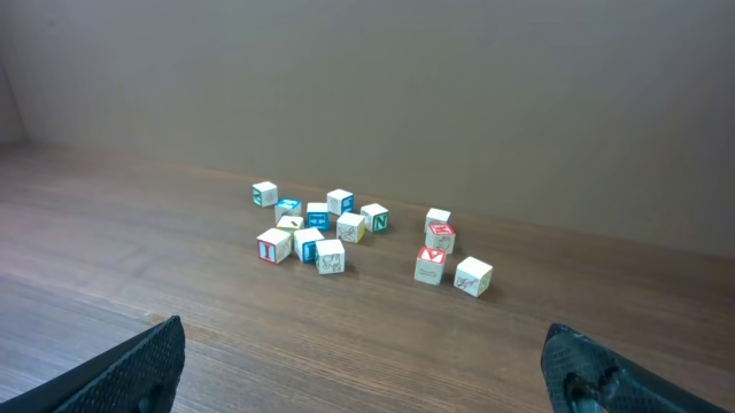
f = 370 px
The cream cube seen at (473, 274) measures 3.8 centimetres across.
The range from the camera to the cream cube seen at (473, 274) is 41.4 centimetres.
